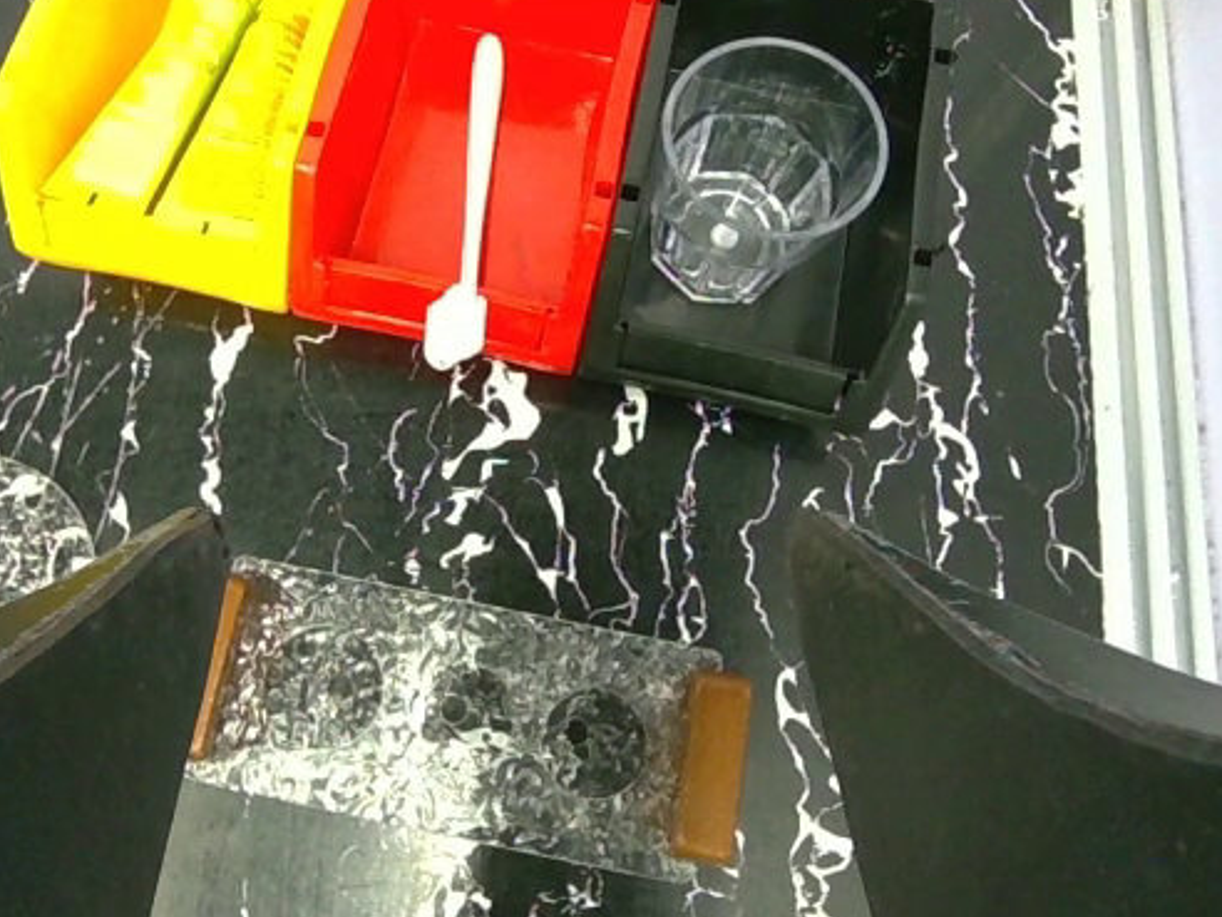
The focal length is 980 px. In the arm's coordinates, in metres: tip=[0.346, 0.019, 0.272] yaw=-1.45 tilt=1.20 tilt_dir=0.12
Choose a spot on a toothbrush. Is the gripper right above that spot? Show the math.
Toothbrush: pixel (470, 202)
Where the gripper would land: (511, 649)
Error right in the picture ≈ -0.017 m
Error up in the picture ≈ 0.183 m
Picture right, in the arm's axes = (cos(yaw), sin(yaw)) = (cos(-1.45), sin(-1.45)) = (0.121, -0.993)
Picture up, in the arm's axes = (-sin(yaw), cos(yaw)) = (0.993, 0.121)
Move = error right * picture right + error up * picture up = -0.017 * (0.121, -0.993) + 0.183 * (0.993, 0.121) = (0.180, 0.039) m
Target = tip + move = (0.346, 0.019) + (0.180, 0.039) = (0.526, 0.058) m
Distance to move = sqrt(0.180^2 + 0.039^2) = 0.184 m
Lined up (within 0.02 m)? 0.184 >= 0.02, so no
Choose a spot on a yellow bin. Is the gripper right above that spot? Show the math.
Yellow bin: pixel (140, 247)
Where the gripper would land: (511, 649)
Error right in the picture ≈ -0.153 m
Error up in the picture ≈ 0.163 m
Picture right, in the arm's axes = (cos(yaw), sin(yaw)) = (cos(-1.45), sin(-1.45)) = (0.121, -0.993)
Picture up, in the arm's axes = (-sin(yaw), cos(yaw)) = (0.993, 0.121)
Move = error right * picture right + error up * picture up = -0.153 * (0.121, -0.993) + 0.163 * (0.993, 0.121) = (0.143, 0.172) m
Target = tip + move = (0.346, 0.019) + (0.143, 0.172) = (0.489, 0.191) m
Distance to move = sqrt(0.143^2 + 0.172^2) = 0.224 m
Lined up (within 0.02 m)? 0.224 >= 0.02, so no
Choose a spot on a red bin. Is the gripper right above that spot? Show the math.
Red bin: pixel (574, 103)
Where the gripper would land: (511, 649)
Error right in the picture ≈ 0.030 m
Error up in the picture ≈ 0.256 m
Picture right, in the arm's axes = (cos(yaw), sin(yaw)) = (cos(-1.45), sin(-1.45)) = (0.121, -0.993)
Picture up, in the arm's axes = (-sin(yaw), cos(yaw)) = (0.993, 0.121)
Move = error right * picture right + error up * picture up = 0.030 * (0.121, -0.993) + 0.256 * (0.993, 0.121) = (0.258, 0.001) m
Target = tip + move = (0.346, 0.019) + (0.258, 0.001) = (0.604, 0.020) m
Distance to move = sqrt(0.258^2 + 0.001^2) = 0.258 m
Lined up (within 0.02 m)? 0.258 >= 0.02, so no
